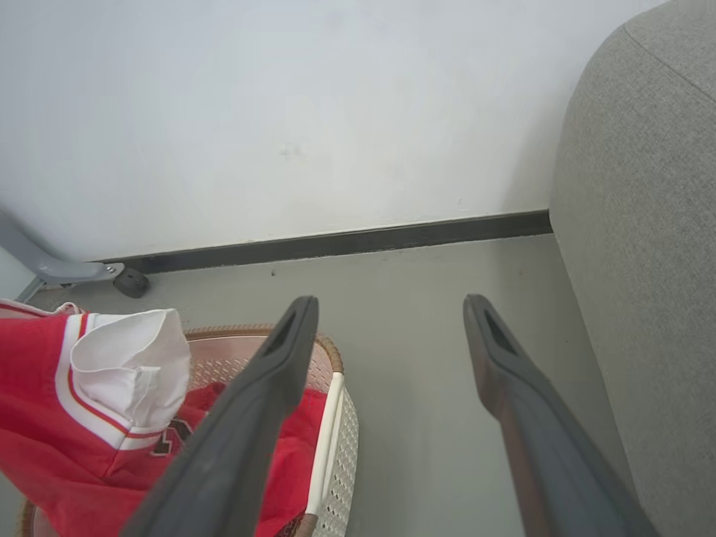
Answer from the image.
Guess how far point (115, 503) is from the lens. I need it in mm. 252 mm
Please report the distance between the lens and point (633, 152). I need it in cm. 22.8 cm
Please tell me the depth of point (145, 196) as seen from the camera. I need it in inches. 26.2 in
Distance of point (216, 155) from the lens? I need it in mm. 580 mm
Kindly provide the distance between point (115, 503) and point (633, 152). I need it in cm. 42.9 cm
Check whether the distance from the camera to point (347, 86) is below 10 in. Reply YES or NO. NO
